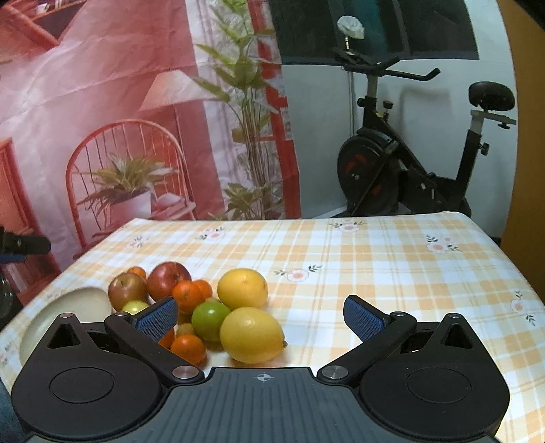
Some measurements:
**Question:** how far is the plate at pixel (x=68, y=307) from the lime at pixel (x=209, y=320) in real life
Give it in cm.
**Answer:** 29.7

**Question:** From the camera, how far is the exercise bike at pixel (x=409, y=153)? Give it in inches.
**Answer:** 39.0

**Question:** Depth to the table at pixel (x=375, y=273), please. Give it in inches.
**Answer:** 12.8

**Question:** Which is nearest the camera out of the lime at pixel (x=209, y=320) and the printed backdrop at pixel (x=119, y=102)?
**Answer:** lime

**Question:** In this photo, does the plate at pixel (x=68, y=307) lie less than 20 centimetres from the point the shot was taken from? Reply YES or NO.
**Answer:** NO.

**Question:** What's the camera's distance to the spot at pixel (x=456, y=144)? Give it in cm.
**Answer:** 92.4

